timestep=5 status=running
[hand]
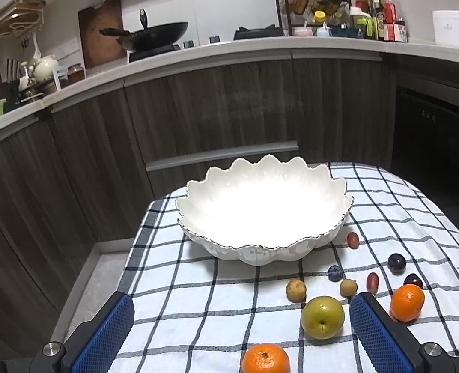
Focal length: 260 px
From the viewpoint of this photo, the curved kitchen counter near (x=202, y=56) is 78.0 cm away.
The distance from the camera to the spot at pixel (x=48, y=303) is 71.9 cm.
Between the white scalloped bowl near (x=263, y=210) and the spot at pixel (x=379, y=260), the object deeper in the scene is the white scalloped bowl near (x=263, y=210).
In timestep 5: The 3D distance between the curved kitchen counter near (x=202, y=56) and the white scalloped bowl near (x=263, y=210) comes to 57.5 cm.
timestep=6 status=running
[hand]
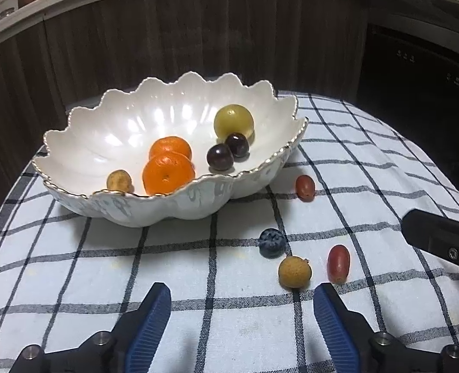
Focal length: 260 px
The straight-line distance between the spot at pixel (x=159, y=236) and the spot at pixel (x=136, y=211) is 5.5 cm.
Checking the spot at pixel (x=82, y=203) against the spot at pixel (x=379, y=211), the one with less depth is the spot at pixel (x=82, y=203).
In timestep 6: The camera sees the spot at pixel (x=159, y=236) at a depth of 21.5 cm.
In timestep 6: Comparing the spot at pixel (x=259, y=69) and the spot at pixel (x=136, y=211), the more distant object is the spot at pixel (x=259, y=69).
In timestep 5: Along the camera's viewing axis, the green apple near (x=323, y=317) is 22.8 cm out.
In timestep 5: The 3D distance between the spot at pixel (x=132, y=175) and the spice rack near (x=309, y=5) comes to 114.8 cm.
